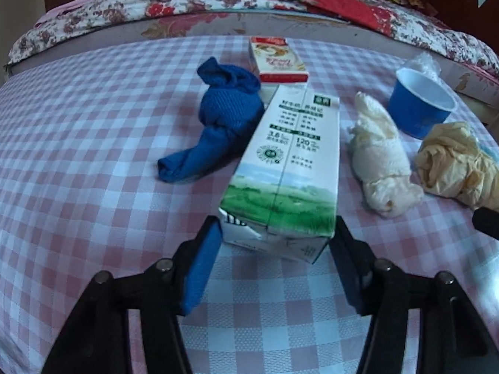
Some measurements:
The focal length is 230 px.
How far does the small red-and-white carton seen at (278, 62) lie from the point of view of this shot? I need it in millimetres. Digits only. 218
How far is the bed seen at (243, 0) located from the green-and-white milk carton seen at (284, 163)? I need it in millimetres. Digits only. 406
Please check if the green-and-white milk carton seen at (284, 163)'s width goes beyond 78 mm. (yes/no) no
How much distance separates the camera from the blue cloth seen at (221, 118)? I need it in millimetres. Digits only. 155
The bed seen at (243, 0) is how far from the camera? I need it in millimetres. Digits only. 363
